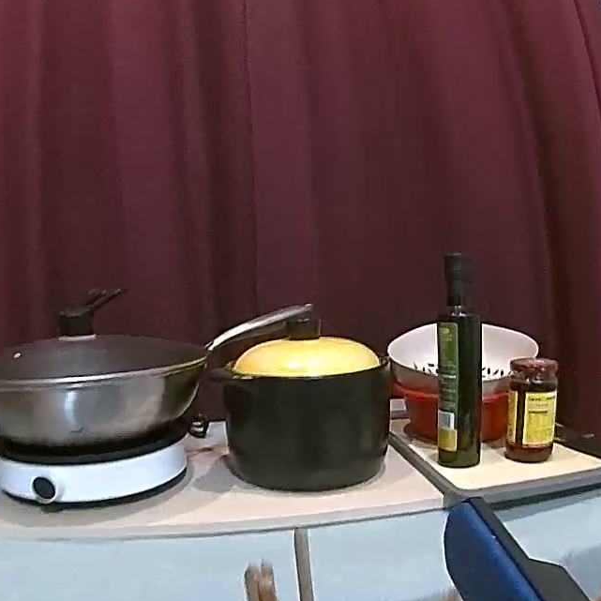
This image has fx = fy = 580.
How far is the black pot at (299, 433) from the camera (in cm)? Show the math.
Physical span ≈ 20.9 cm
Edge pixels: (227, 434), (388, 421)
Span in pixels = √((388 - 227)² + (434 - 421)²) = 162 px
Depth = focal length · physical span / span in pixels = 580 · 20.9 / 162 = 74.8 cm
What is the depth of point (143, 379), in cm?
63.4
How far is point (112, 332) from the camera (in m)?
1.06
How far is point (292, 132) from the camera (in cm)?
98.8
